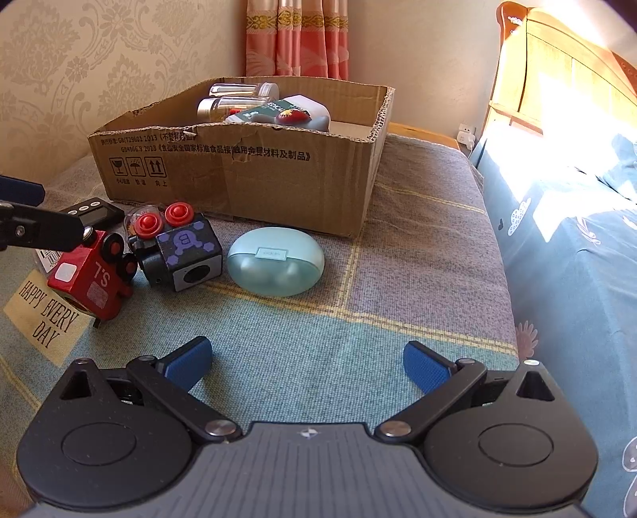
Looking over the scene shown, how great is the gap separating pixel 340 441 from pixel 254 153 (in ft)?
0.562

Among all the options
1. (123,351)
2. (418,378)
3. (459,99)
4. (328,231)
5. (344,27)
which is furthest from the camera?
(459,99)

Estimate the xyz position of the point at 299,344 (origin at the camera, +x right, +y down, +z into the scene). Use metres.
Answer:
(-0.005, 0.038, 0.156)

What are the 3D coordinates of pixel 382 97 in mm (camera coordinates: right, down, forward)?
(96, -229, 330)

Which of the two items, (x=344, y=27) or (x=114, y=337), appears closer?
(x=114, y=337)

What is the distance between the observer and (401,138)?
367mm

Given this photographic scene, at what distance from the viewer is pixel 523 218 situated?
0.655 m

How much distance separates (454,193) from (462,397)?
0.261m

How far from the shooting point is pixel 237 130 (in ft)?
0.546

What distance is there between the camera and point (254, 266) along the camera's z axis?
167 millimetres

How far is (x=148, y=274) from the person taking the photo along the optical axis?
0.155 metres

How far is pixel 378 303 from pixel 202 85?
36.7cm

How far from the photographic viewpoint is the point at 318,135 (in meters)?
0.157

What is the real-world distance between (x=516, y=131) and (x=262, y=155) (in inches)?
47.37

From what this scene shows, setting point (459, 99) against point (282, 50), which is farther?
point (459, 99)

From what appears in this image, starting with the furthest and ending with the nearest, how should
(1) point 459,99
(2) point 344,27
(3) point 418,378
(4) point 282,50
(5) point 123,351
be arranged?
(1) point 459,99, (2) point 344,27, (4) point 282,50, (5) point 123,351, (3) point 418,378

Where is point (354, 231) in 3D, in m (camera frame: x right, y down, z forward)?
(0.032, -0.028, 0.201)

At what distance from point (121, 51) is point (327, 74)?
0.796 meters

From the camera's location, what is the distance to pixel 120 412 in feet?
0.170

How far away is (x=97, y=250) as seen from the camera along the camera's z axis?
136mm

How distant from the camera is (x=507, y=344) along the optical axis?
154 mm

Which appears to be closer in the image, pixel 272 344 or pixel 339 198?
pixel 272 344

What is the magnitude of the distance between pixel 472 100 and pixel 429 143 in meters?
1.131
